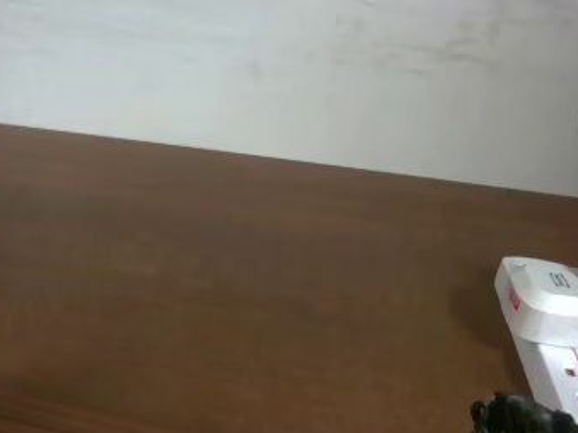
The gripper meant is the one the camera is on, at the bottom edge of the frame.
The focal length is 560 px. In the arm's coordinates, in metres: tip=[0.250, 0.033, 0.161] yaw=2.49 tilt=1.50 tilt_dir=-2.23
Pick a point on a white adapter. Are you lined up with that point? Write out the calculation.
White adapter: at (573, 319)
Spot straight below the gripper: below the image
Offset right in the image ≈ 0.212 m
Offset up in the image ≈ 0.187 m
Image right, in the arm's axes = (cos(yaw), sin(yaw)) = (cos(2.49), sin(2.49)) = (-0.795, 0.606)
Image up, in the arm's axes = (-sin(yaw), cos(yaw)) = (-0.606, -0.795)
Move = offset right × image right + offset up × image up = 0.212 × (-0.795, 0.606) + 0.187 × (-0.606, -0.795) = (-0.282, -0.020) m
Target = tip + move = (0.250, 0.033) + (-0.282, -0.020) = (-0.032, 0.013) m
Distance to move = √((-0.282)² + (-0.020)²) = 0.283 m
Lined up (within 0.02 m)? 0.283 ≥ 0.02, so no
